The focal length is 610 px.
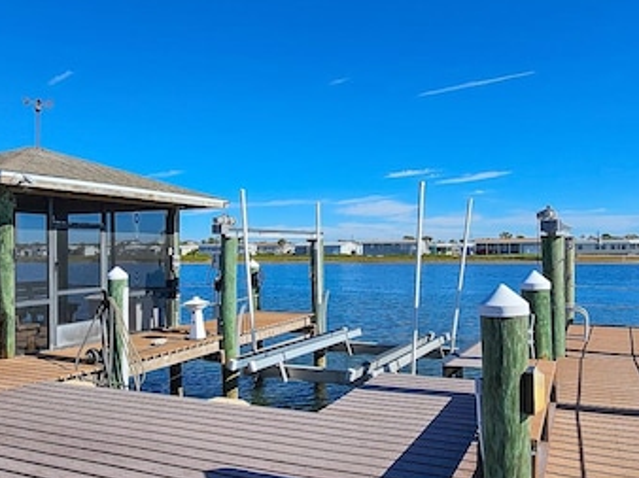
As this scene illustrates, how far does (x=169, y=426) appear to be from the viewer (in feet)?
15.4

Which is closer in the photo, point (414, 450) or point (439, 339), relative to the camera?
point (414, 450)

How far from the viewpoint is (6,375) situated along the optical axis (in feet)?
21.3

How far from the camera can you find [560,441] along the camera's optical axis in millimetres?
5024

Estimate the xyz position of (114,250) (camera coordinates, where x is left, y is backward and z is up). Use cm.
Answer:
(338, -966, -20)

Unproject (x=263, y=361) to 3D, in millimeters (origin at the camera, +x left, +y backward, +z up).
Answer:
(840, -8882, -1808)

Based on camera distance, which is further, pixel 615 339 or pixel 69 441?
pixel 615 339

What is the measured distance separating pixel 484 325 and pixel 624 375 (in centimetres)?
529

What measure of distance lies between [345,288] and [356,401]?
40.4 meters

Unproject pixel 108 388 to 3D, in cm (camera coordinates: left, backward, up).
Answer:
(221, -610, -157)

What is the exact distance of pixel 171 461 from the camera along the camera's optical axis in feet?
12.6

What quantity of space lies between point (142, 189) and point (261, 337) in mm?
3454

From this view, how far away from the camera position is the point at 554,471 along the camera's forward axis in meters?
4.29

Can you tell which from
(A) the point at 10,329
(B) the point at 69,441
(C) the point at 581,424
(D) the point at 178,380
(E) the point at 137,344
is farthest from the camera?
(D) the point at 178,380

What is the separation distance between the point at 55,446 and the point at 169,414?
3.78 feet

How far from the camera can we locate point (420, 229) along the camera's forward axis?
8975mm

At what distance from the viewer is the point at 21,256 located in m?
8.06

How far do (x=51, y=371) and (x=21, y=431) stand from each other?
257 centimetres

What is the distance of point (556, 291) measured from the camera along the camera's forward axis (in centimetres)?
820

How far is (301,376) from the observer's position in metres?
9.42

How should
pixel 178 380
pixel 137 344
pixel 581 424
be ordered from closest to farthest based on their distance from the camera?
pixel 581 424, pixel 137 344, pixel 178 380

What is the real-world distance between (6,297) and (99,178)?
2354mm

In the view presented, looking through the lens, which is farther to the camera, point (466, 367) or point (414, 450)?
point (466, 367)
